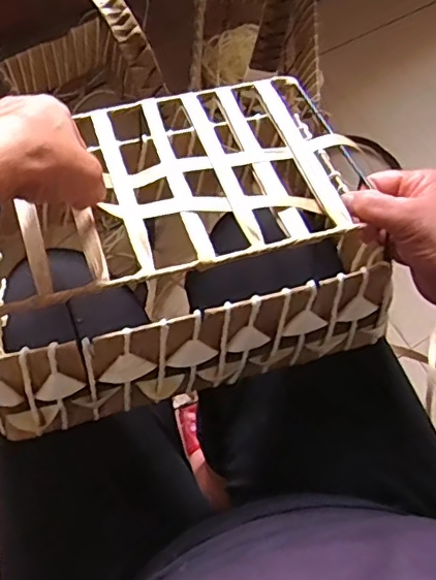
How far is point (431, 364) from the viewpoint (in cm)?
92.7

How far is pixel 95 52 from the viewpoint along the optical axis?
1.074 meters

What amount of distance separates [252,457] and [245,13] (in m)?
1.024

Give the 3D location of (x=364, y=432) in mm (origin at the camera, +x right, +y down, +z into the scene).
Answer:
(121, 118, 505)

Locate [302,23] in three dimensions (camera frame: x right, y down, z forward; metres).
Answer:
(0.169, -0.545, 1.145)

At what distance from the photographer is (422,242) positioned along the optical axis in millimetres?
398

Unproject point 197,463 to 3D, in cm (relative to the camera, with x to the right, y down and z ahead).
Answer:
(-3.1, 24.1, 83.0)

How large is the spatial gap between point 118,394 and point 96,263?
12.4cm

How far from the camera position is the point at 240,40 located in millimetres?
1064

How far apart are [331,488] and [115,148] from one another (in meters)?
0.325

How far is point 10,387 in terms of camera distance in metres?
0.411

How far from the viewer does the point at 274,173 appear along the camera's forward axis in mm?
444

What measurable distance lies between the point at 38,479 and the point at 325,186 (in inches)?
12.62

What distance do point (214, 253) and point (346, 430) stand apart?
0.686 ft

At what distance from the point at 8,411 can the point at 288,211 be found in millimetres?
254

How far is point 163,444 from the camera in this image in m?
0.530

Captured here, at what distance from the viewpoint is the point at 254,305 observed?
0.429 meters

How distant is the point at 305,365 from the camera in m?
0.515
